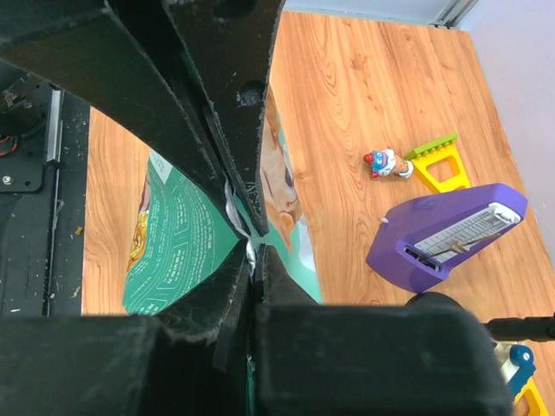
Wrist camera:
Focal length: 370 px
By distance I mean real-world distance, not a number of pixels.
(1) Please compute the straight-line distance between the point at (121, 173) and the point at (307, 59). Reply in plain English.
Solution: The distance is about 36.1 centimetres.
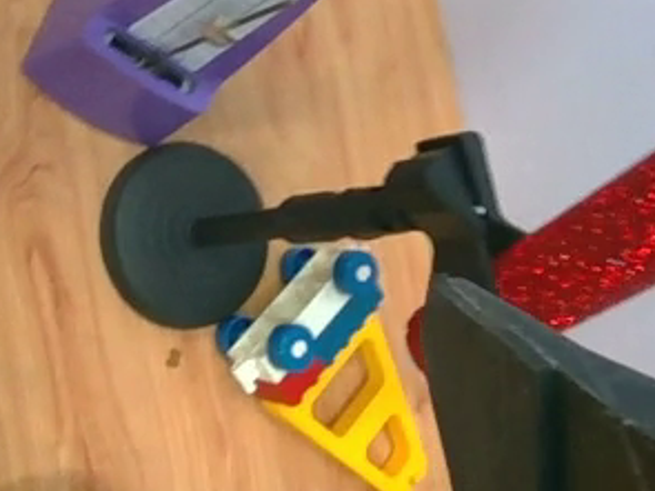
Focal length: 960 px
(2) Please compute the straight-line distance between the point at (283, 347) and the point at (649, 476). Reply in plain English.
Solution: The distance is about 45.4 centimetres.
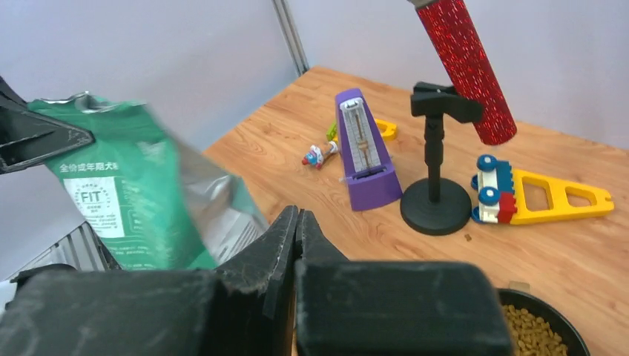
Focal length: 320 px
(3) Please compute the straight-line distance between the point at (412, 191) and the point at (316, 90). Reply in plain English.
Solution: The distance is about 44.8 centimetres.
